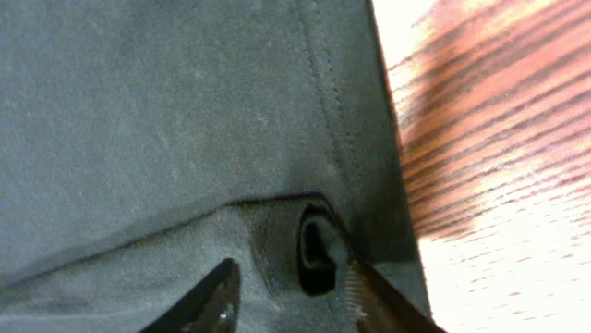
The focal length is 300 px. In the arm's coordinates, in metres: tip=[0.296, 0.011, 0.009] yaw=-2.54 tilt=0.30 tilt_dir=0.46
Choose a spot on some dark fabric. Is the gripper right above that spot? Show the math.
Dark fabric: at (194, 109)
Going straight down, the gripper lands at: (302, 251)
Error right in the image ≈ -0.042 m
Error up in the image ≈ 0.046 m
Image right, in the arm's axes = (cos(yaw), sin(yaw)) = (cos(-2.54), sin(-2.54)) = (-0.824, -0.566)
Image up, in the arm's axes = (-sin(yaw), cos(yaw)) = (0.566, -0.824)
Move = error right × image right + error up × image up = -0.042 × (-0.824, -0.566) + 0.046 × (0.566, -0.824) = (0.061, -0.014) m
Target = tip + move = (0.296, 0.011) + (0.061, -0.014) = (0.357, -0.003) m
Length of the move = √(0.061² + (-0.014)²) = 0.063 m
Lined up (within 0.02 m)? 0.063 ≥ 0.02, so no
